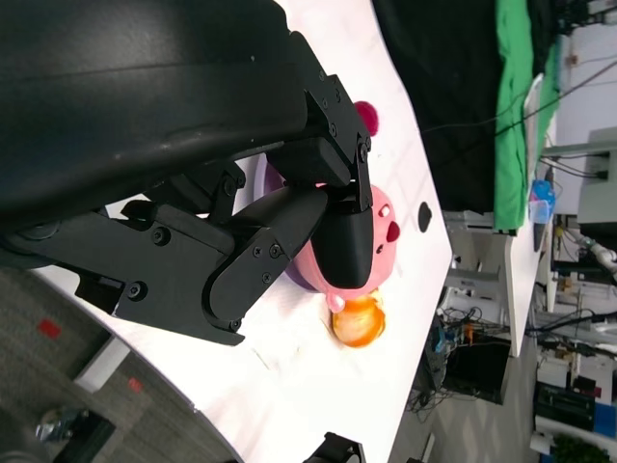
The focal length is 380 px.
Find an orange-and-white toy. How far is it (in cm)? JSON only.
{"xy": [357, 323], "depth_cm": 48.9}
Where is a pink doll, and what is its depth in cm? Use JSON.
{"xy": [386, 242], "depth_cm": 37.3}
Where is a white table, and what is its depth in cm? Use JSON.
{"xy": [290, 377], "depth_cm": 44.0}
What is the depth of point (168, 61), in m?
0.066
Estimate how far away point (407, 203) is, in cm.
69.1
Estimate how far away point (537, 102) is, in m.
1.115
